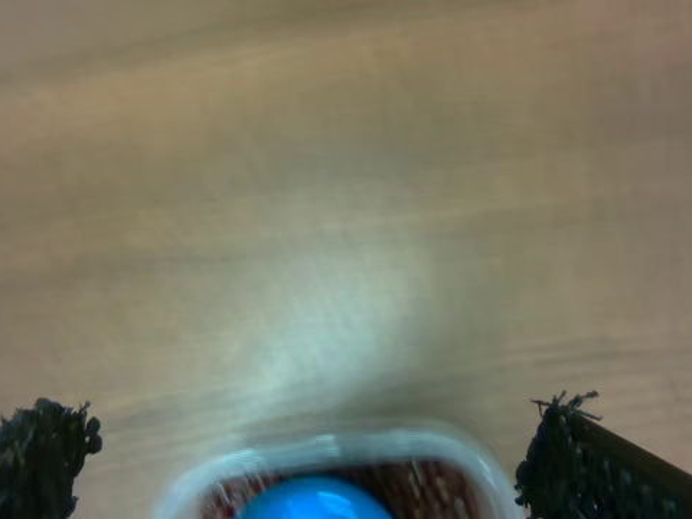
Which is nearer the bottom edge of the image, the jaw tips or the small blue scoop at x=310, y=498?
The small blue scoop at x=310, y=498.
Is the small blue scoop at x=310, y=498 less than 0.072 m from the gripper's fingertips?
Nope.
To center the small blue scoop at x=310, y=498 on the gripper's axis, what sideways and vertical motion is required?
Left by 0.001 m, down by 0.097 m.
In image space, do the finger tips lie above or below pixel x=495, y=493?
Above.
